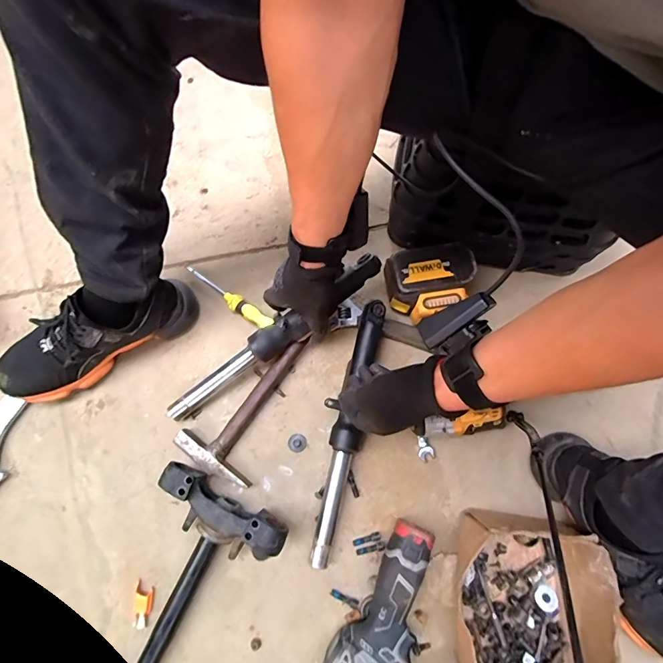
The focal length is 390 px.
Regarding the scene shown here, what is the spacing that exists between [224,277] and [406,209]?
0.301 meters

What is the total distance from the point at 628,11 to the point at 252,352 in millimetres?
473

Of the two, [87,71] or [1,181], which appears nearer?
[87,71]

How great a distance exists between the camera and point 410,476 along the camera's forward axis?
1.785 feet

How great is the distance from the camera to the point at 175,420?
1.835 feet

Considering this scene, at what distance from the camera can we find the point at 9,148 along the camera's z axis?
70.9 centimetres

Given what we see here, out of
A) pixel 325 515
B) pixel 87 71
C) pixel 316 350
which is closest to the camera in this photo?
pixel 87 71

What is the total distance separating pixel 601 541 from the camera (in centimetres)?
43.2

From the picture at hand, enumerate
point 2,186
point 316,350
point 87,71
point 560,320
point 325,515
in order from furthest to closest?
point 2,186 → point 316,350 → point 325,515 → point 87,71 → point 560,320

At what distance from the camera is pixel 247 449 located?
554 mm

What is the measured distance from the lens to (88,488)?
1.782 ft

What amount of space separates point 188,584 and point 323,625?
0.177 meters

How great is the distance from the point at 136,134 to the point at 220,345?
321mm

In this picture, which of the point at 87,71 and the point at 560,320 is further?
the point at 87,71

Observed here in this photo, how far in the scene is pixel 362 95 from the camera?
0.278 m

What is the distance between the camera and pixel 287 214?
65.9 centimetres

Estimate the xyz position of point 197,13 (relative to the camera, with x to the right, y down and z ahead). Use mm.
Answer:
(-93, -220, 270)

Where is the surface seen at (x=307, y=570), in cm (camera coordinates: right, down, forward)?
(-3.1, 31.3, 51.2)

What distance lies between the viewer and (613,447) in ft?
1.801

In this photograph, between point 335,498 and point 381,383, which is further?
point 335,498

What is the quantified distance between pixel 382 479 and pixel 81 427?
0.438 meters

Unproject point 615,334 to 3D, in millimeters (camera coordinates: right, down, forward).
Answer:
(172, 2, 237)

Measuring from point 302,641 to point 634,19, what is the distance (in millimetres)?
649
